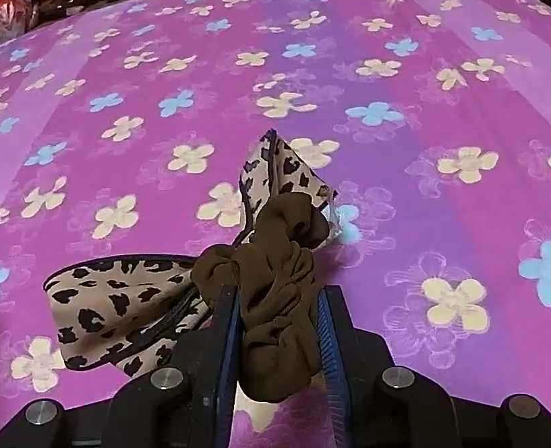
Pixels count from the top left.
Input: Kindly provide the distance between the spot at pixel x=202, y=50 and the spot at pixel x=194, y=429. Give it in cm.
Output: 46.7 cm.
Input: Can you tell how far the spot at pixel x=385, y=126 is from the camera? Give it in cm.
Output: 31.4 cm.
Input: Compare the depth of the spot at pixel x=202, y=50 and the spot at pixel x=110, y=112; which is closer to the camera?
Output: The spot at pixel x=110, y=112.
